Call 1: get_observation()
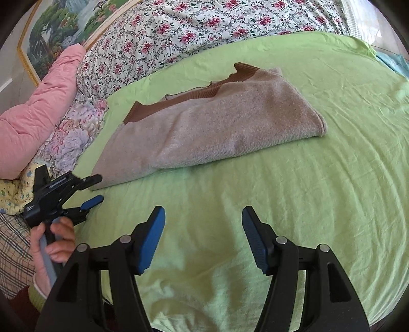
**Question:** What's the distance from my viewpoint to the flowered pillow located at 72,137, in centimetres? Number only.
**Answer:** 50.8

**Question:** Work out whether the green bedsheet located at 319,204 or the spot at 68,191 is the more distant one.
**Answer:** spot at 68,191

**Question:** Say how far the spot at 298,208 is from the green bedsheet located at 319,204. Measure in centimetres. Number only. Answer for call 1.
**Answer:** 2.1

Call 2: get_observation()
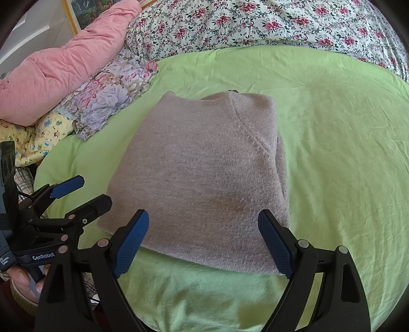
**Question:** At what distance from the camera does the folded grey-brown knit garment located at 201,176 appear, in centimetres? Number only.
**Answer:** 15.4

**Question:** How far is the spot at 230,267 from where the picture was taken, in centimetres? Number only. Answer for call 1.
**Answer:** 10.9

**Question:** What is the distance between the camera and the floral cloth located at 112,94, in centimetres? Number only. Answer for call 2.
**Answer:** 49.0

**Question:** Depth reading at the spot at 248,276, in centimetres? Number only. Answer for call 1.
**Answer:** 9.7

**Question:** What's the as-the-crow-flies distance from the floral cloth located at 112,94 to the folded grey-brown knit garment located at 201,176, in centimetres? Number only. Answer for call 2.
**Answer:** 56.2

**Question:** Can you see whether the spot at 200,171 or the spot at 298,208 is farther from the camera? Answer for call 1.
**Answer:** spot at 200,171

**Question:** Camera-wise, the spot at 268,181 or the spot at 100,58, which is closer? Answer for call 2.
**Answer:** spot at 268,181

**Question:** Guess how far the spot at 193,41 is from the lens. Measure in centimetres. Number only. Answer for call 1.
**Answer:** 41.6

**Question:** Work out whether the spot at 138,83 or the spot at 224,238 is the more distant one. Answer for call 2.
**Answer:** spot at 138,83

